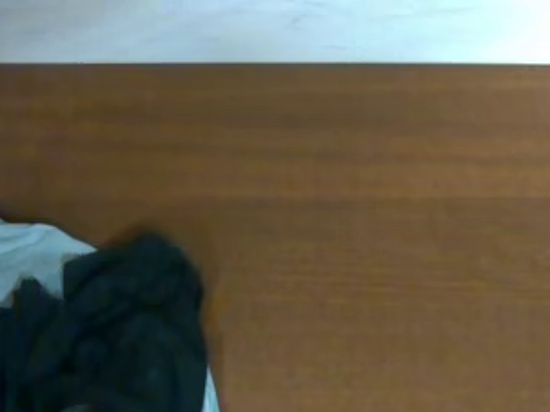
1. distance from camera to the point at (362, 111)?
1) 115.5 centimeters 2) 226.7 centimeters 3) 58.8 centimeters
3
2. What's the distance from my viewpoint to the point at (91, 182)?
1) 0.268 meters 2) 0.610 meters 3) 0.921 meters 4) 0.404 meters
2
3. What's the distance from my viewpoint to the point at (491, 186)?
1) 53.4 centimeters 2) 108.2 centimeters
1
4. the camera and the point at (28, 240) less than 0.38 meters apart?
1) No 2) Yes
1
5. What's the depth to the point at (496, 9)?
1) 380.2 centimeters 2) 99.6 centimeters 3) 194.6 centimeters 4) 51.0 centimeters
4
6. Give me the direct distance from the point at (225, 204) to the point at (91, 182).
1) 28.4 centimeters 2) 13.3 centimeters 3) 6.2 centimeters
2
